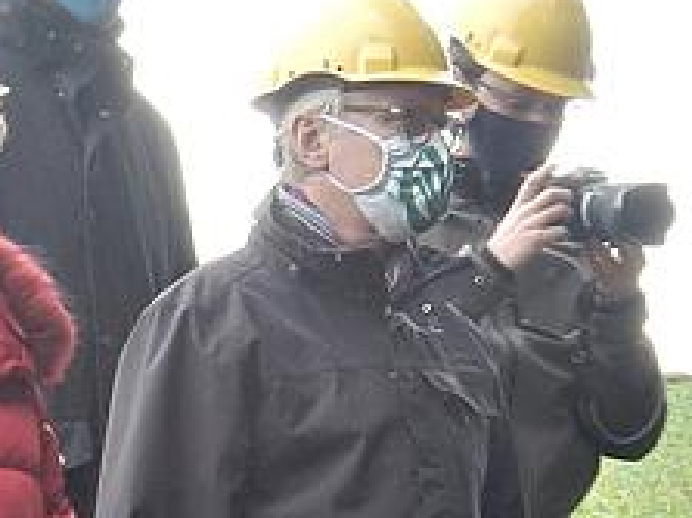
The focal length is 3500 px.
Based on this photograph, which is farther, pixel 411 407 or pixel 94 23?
pixel 94 23

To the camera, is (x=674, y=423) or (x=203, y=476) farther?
(x=674, y=423)

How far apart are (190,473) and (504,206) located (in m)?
1.61

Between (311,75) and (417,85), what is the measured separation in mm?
191

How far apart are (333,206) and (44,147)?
92 cm

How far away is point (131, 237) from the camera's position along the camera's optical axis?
6973mm

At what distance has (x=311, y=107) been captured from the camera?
6.24 meters

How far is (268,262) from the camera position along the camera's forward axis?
607 cm

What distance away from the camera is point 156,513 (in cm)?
577

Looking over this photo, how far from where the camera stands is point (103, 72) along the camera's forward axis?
7042 millimetres

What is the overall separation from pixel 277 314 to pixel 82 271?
97cm

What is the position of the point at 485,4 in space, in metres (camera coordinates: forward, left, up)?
(7.40, -0.29, 0.53)

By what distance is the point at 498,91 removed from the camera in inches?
289

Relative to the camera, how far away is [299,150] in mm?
6223

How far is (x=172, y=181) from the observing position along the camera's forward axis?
7.18 meters

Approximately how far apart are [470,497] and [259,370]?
42cm

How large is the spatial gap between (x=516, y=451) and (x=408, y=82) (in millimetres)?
734

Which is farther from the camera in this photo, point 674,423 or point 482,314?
point 674,423

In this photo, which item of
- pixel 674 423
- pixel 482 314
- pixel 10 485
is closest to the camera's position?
pixel 10 485

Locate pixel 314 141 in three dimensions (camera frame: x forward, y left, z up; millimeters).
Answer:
(6221, 55, 209)

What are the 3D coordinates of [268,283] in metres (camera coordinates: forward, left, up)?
(6.02, 0.13, -0.04)

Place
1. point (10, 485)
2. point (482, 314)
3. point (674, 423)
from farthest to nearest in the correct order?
point (674, 423) > point (482, 314) > point (10, 485)

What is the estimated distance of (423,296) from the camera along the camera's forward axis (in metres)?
6.28
